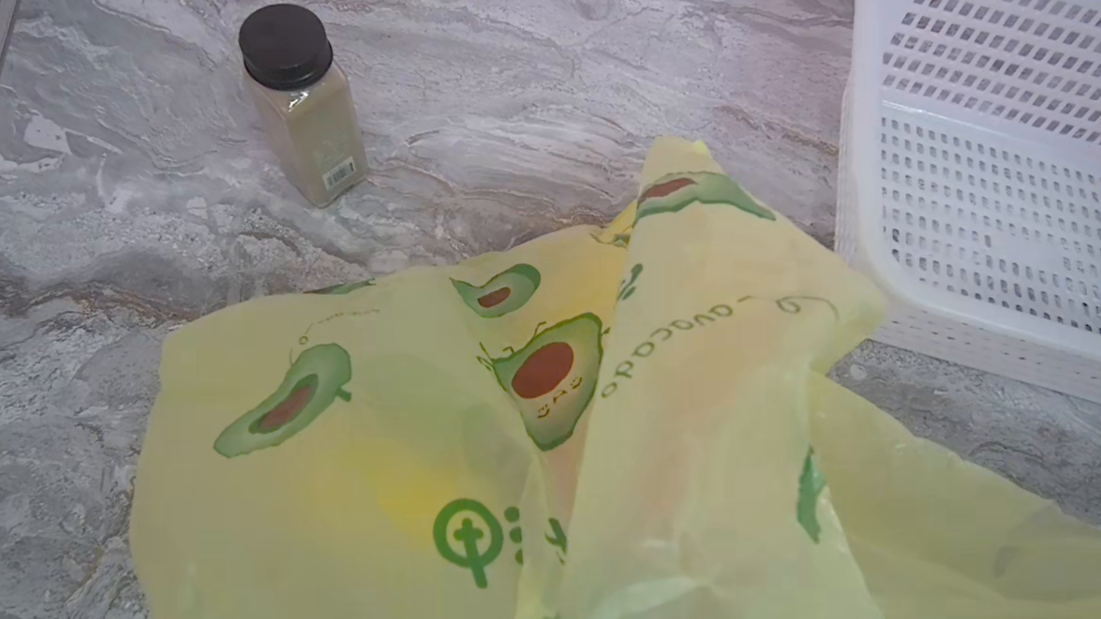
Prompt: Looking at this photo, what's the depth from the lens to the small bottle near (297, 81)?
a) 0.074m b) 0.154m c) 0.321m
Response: c) 0.321m

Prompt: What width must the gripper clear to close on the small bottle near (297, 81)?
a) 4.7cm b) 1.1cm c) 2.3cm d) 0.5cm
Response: a) 4.7cm

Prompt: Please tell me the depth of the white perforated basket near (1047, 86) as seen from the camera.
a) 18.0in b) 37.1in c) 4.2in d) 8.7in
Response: a) 18.0in

